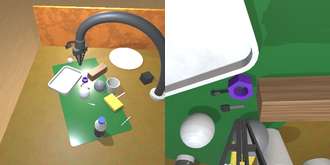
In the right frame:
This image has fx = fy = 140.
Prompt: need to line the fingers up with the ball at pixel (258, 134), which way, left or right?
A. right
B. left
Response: A. right

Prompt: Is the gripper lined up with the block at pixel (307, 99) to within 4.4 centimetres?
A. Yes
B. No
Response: B. No

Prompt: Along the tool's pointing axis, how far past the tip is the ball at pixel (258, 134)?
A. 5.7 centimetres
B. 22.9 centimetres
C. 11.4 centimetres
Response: A. 5.7 centimetres

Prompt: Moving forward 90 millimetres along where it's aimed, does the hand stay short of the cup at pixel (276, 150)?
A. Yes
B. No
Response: B. No

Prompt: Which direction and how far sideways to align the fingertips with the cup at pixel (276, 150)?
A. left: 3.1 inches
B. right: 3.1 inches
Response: B. right: 3.1 inches

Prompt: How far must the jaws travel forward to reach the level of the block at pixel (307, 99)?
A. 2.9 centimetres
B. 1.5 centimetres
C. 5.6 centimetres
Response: C. 5.6 centimetres

